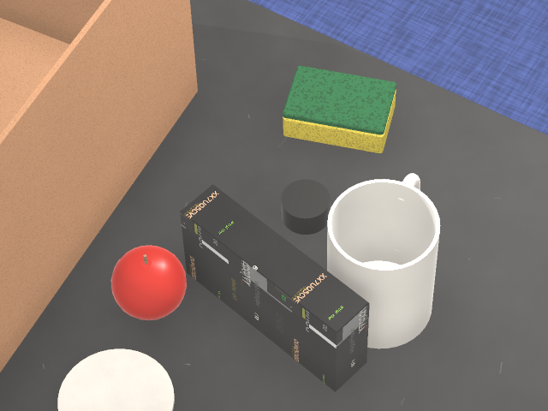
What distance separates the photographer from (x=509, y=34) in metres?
2.765

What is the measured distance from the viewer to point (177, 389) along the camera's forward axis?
1.307 metres

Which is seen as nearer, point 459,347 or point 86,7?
point 459,347

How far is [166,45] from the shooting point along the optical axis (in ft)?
4.545

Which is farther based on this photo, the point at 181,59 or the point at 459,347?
the point at 181,59

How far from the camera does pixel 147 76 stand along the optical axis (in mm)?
1373

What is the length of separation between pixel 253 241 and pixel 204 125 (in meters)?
0.212

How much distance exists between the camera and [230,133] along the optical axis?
1.460m

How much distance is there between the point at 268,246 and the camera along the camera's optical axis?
1280 millimetres

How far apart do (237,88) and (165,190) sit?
12.8 cm

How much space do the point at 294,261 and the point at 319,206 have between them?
120 millimetres

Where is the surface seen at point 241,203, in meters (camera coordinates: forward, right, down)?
(1.414, -0.028, -0.002)

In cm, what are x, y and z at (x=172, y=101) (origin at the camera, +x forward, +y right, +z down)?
(144.3, -8.8, -9.0)

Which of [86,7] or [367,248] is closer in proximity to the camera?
[367,248]

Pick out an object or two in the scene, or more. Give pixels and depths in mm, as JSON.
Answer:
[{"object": "box", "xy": [276, 287], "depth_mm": 1260}, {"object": "sponge", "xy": [339, 109], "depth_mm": 1431}]

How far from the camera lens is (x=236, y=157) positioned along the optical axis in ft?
4.736

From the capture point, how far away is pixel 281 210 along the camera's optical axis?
1.409m

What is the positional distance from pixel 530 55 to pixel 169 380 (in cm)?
156.4
